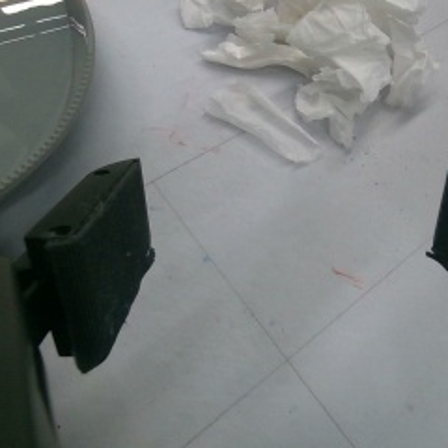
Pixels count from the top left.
[INFO] est. length of the paper at (239, 107) (inches): 2.2
